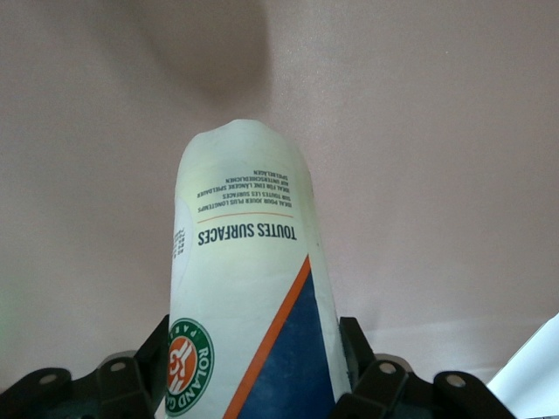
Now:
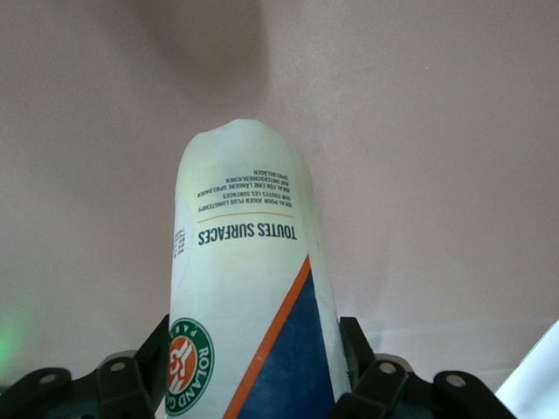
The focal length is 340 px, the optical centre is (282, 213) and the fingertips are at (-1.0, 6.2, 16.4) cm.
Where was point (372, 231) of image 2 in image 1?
[374, 229]
